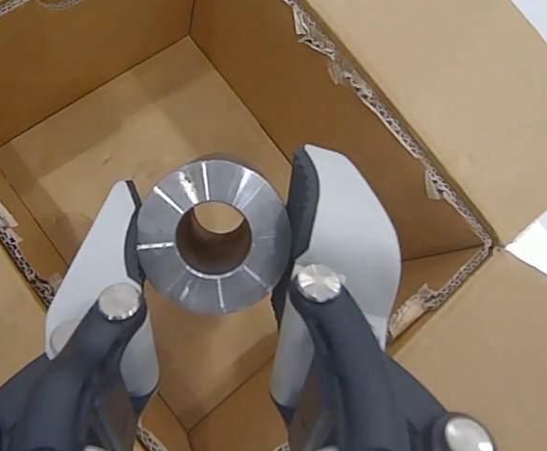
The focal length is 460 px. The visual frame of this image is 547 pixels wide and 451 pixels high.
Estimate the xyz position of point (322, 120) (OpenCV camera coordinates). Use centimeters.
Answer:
(3.7, -7.6, 35.3)

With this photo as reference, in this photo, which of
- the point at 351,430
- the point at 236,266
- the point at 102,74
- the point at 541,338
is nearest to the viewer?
the point at 351,430

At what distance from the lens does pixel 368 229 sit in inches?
3.85

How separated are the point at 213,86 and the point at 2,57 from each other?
195 millimetres

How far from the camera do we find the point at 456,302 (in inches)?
11.09

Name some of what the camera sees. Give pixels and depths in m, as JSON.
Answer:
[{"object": "open cardboard box", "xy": [94, 43], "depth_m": 0.334}, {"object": "hollow metal cylinder", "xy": [159, 234], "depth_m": 0.112}]

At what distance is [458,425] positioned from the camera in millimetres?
76

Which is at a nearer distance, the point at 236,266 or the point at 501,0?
the point at 236,266

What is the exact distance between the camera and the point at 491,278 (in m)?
0.288

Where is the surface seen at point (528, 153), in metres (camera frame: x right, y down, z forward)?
(0.166, -0.044, 0.306)

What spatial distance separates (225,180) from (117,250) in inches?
1.21

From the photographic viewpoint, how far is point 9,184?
35.7cm

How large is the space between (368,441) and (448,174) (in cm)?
25.3

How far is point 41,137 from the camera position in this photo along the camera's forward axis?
37.9 cm

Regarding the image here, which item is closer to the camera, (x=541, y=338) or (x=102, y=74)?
(x=541, y=338)

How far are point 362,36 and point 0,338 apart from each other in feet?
0.880

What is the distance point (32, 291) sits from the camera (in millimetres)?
222

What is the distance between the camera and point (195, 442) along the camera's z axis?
13.93 inches
